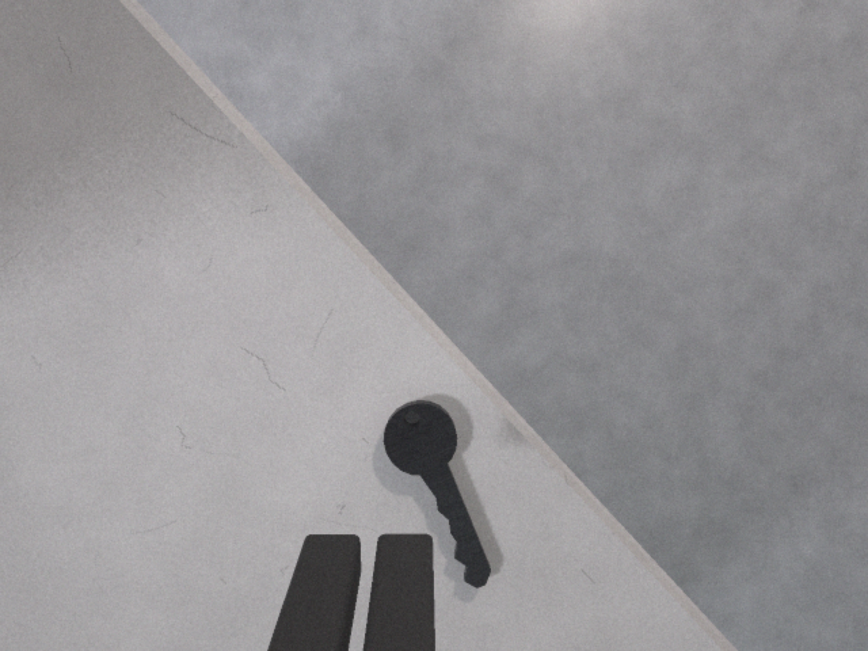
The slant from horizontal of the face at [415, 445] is 0 degrees.
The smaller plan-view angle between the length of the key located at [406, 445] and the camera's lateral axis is 60 degrees.
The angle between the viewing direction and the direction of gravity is 5 degrees.
